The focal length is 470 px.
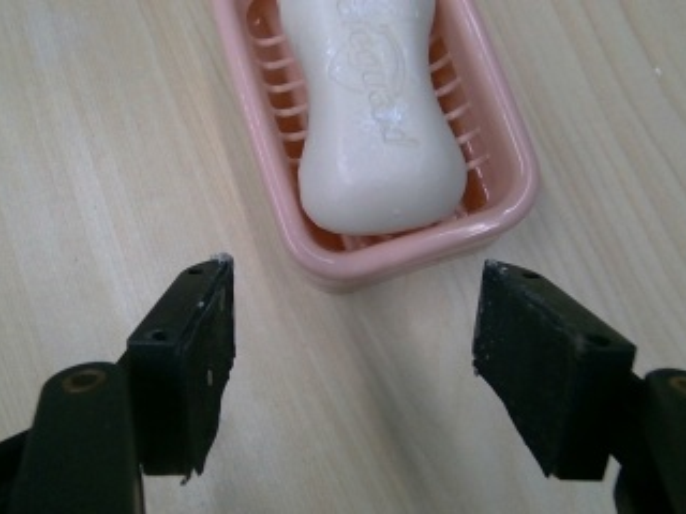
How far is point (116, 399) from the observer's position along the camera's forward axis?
0.06m

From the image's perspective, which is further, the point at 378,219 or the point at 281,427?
the point at 281,427

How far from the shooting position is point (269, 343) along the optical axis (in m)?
0.17

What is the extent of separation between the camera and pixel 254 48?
0.16 m

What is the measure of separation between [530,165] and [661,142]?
7.5 centimetres

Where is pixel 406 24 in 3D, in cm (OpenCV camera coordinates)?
(1.8, -6.9, 13.9)

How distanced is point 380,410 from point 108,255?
119 mm

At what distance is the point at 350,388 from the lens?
17.1cm

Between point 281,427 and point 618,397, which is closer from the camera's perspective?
point 618,397

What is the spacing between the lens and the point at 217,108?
185 millimetres

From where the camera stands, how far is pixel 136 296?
0.17m

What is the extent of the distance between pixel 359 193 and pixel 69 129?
0.428ft

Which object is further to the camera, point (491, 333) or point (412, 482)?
point (412, 482)

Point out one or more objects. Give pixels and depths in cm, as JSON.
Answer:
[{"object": "pink ribbed soap dish", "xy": [509, 161], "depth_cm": 15.3}]

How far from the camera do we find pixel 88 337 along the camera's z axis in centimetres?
17.1

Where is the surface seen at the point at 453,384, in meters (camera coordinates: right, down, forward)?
(0.040, 0.046, 0.172)

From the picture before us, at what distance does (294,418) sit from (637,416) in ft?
0.40

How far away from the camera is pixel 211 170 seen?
18.1cm
